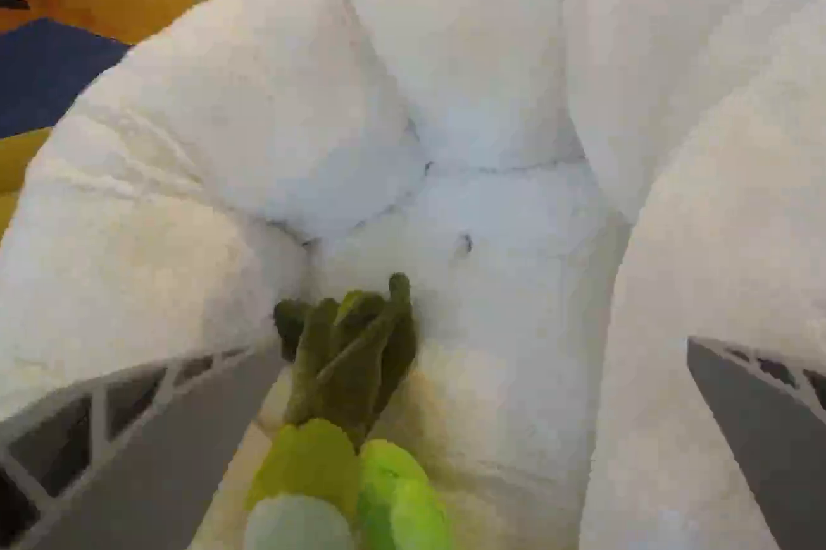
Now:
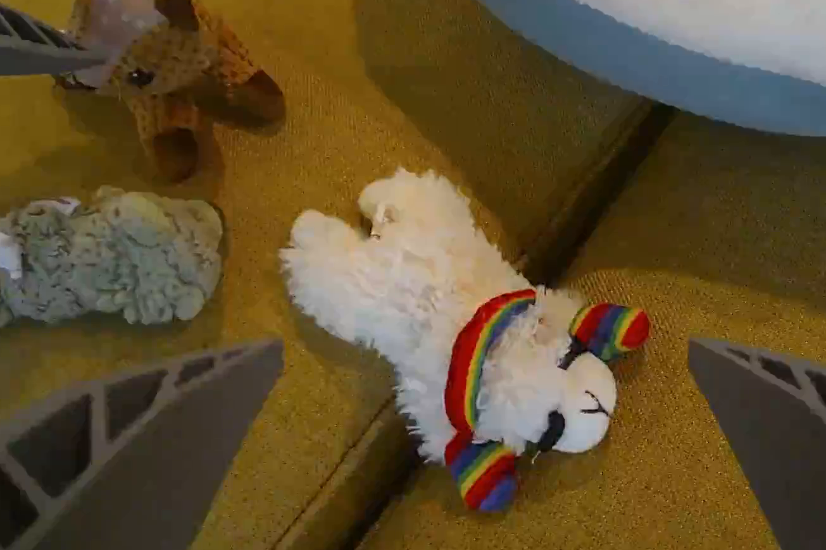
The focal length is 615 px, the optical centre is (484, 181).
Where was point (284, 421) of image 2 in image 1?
out of view
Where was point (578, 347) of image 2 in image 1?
out of view
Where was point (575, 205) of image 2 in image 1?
out of view
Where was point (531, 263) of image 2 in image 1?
out of view
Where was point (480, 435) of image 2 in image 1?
out of view
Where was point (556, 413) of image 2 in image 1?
out of view
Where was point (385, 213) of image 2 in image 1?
out of view
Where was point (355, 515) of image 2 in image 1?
out of view
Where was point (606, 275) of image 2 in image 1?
out of view
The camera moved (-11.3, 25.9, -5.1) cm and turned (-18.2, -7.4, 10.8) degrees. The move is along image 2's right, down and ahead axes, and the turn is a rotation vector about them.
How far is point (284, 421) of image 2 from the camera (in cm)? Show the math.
Same point in image 1: out of view, so can't triangulate
Depth by eye ≈ 26.2 cm
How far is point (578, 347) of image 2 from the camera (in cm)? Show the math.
Same point in image 1: out of view, so can't triangulate
Depth by eye ≈ 24.3 cm
